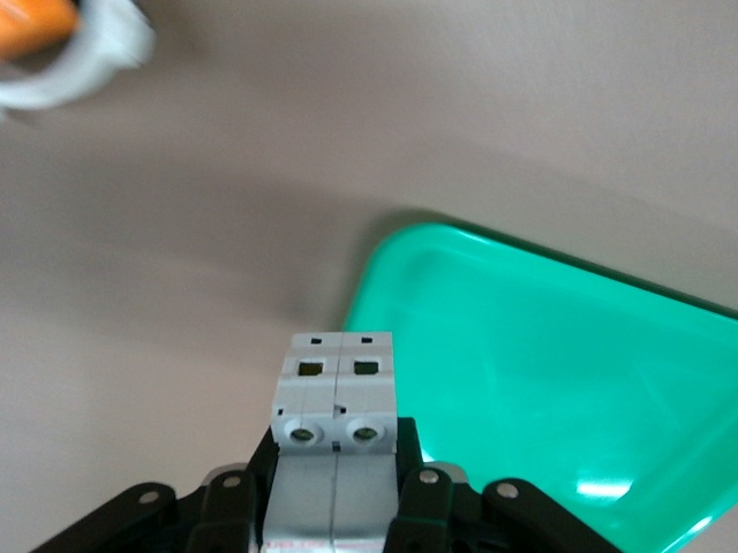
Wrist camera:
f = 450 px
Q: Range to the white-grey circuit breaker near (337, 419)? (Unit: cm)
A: 12.6 cm.
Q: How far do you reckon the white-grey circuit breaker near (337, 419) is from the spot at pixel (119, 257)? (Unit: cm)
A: 23.9 cm.
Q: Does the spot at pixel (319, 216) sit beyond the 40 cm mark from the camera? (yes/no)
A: No.
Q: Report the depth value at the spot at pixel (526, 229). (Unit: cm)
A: 27.2 cm.
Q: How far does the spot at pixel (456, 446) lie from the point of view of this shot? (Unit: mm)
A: 366 mm.
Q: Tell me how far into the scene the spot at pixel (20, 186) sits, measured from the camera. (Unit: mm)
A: 275 mm.
